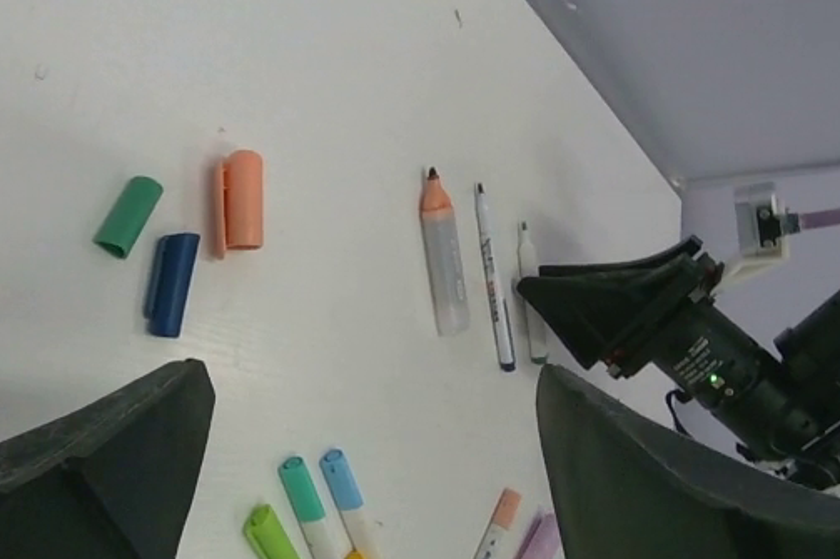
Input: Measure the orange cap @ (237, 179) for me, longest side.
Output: 4.0 cm
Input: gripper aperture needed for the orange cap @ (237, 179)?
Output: 2.0 cm
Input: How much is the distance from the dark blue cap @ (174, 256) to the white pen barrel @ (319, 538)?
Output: 15.3 cm
